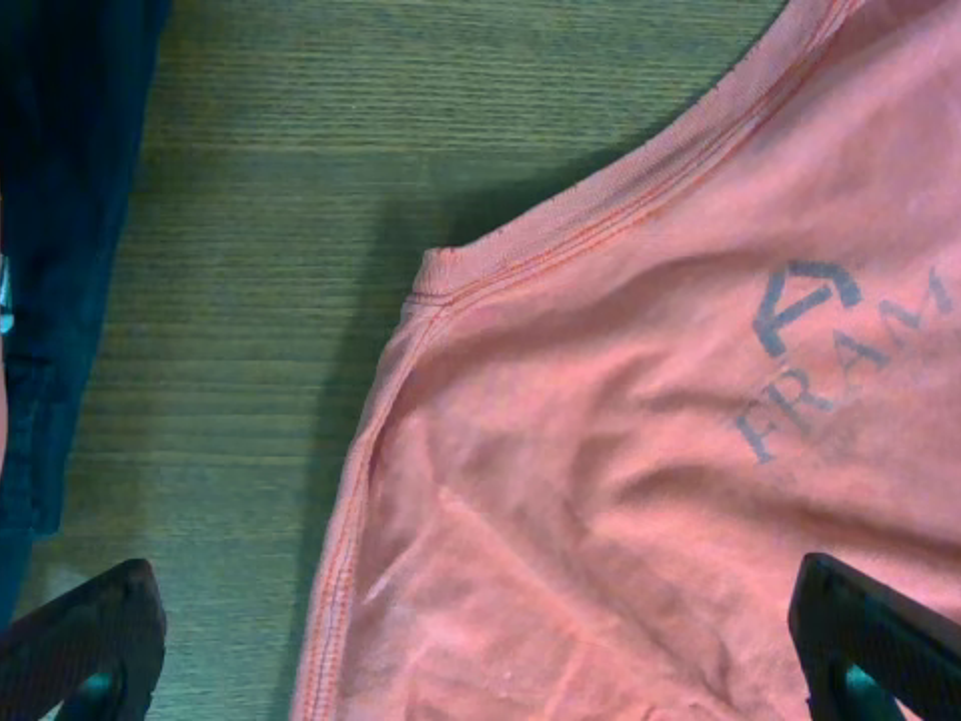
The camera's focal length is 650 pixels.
- required lateral move for the dark garment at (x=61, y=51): Left.
- the T-shirt at (x=763, y=361) left-right offset relative to the gripper: Right: 101 millimetres.
- remaining TCP advance to the T-shirt at (x=763, y=361): 138 millimetres.
- lens-to-dark garment distance: 172 millimetres.
- EE-frame vertical error the dark garment: Up: 71 millimetres.
